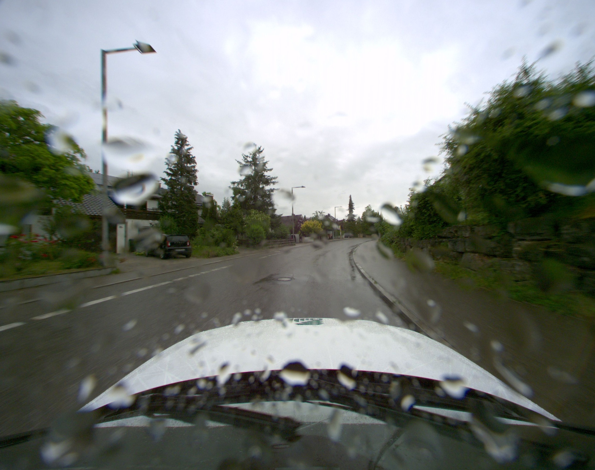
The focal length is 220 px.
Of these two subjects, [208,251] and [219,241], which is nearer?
[208,251]

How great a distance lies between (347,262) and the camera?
40.4ft

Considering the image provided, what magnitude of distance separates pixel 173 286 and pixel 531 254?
8.69 meters

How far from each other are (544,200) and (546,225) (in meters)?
1.37

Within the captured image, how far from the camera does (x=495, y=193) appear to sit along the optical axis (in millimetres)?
5442

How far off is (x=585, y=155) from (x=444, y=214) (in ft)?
15.1

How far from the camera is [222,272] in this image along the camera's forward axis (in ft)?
28.6

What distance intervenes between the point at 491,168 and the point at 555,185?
1356 millimetres

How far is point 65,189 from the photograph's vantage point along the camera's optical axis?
355 inches

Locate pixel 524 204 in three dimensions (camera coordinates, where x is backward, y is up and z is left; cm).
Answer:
(-531, 68, -533)

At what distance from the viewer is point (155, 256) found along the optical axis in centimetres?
1373

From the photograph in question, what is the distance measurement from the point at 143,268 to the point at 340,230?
50.1 m

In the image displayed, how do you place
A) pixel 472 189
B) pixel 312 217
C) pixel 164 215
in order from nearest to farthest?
pixel 472 189, pixel 164 215, pixel 312 217

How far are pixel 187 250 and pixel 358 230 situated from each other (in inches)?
2553

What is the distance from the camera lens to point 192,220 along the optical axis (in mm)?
19989

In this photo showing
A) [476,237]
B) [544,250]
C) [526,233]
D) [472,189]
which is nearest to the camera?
[544,250]

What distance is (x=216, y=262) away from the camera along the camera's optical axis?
1212 cm

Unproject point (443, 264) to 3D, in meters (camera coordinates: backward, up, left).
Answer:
(-7.11, -0.98, -4.54)

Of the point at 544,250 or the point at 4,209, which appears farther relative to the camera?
the point at 4,209

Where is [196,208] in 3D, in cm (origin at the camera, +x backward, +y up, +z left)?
(-2152, 236, 1012)

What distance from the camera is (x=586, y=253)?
3.71 meters

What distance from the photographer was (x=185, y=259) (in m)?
12.6

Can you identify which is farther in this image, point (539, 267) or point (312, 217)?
point (312, 217)
